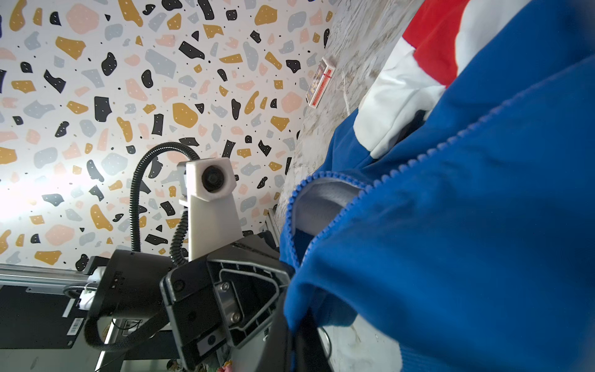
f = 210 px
Operator: distance camera the spot at (366, 42)
Answer in a sentence.
Robot: The distance from the camera to the spot at (366, 42) is 0.340 meters.
Operator: Could you figure out which of the spot at (345, 82) and the spot at (457, 66) is farther away? Answer in a sentence.
Robot: Given the spot at (345, 82) and the spot at (457, 66), the farther one from the lens is the spot at (345, 82).
Operator: Camera-to-spot at (246, 115) range? Answer in a sentence.
Robot: The distance between the lens and the spot at (246, 115) is 0.590 meters.
Operator: distance from camera to the spot at (104, 67)? Answer in a sentence.
Robot: The distance between the lens and the spot at (104, 67) is 0.494 meters.
Operator: Find the depth of the spot at (346, 54). Answer in a sentence.
Robot: From the viewpoint of this photo, the spot at (346, 54) is 0.400 meters away.
Operator: Can you estimate how far the spot at (104, 67) is from the spot at (457, 66)? Answer in a sentence.
Robot: A straight line from the spot at (457, 66) to the spot at (104, 67) would be 0.687 meters long.
Operator: Give the depth of the spot at (276, 262) relative to the camera. Answer in a sentence.
Robot: From the lens, the spot at (276, 262) is about 0.126 meters away.
